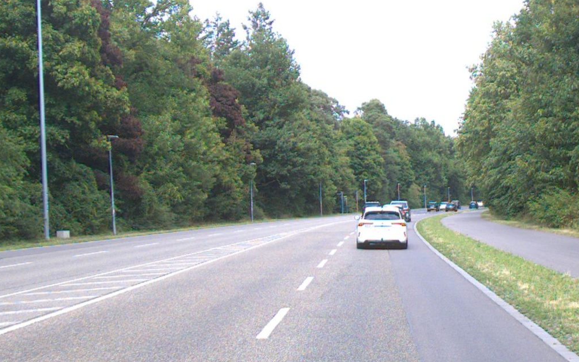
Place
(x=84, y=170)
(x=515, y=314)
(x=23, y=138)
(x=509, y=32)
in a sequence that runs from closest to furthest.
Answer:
(x=515, y=314) → (x=23, y=138) → (x=84, y=170) → (x=509, y=32)

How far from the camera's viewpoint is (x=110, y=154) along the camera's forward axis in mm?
54273

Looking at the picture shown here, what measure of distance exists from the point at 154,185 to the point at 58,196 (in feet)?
52.0

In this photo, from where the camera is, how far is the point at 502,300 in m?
14.5

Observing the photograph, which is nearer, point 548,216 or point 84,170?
point 548,216

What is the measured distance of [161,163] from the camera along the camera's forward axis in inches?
2556

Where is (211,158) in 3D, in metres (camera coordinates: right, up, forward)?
(-5.76, 1.60, 70.91)

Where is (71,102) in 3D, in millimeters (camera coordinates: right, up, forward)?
(-11260, 3882, 49902)

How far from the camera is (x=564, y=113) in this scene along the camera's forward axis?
1718 inches

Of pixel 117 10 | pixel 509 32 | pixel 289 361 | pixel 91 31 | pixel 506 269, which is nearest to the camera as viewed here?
pixel 289 361

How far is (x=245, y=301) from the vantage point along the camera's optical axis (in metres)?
14.7

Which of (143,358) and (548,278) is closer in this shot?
(143,358)

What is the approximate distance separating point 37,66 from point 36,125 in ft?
13.5

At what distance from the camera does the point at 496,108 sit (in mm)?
77917

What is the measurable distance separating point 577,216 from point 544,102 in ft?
32.6

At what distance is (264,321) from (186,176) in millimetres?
57923

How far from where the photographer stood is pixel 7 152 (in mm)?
42986

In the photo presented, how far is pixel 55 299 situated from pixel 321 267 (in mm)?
8208

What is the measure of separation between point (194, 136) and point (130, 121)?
12.1m

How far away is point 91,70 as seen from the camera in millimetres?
51356

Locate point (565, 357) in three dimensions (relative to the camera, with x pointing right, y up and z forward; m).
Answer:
(2.80, -1.71, 9.14)

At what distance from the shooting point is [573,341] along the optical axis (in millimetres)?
10016

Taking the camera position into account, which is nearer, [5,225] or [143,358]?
[143,358]
